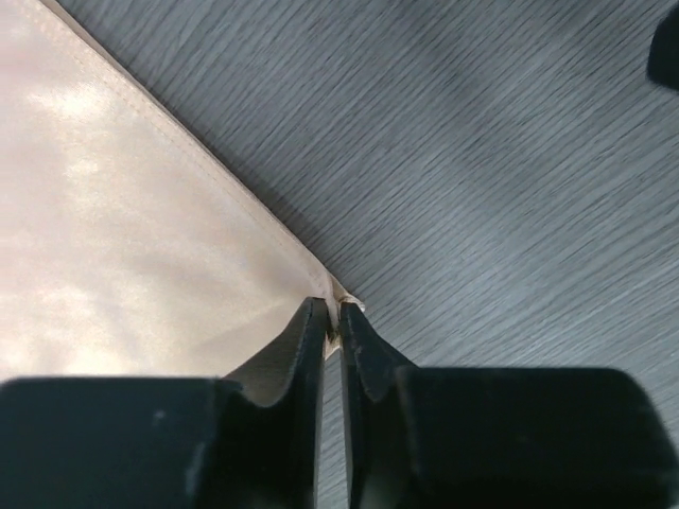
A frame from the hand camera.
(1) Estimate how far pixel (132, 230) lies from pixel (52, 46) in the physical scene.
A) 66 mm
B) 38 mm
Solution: A)
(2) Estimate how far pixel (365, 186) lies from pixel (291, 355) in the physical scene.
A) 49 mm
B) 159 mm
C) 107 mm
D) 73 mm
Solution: D)
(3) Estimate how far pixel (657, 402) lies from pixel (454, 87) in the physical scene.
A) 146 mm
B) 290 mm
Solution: A)
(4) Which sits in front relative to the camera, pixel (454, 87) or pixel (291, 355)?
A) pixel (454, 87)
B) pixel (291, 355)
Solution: B)
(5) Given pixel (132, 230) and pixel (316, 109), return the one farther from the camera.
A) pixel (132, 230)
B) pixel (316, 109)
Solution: A)
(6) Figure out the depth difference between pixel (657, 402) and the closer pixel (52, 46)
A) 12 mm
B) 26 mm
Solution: B)
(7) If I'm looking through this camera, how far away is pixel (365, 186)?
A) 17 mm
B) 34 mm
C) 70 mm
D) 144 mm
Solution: D)
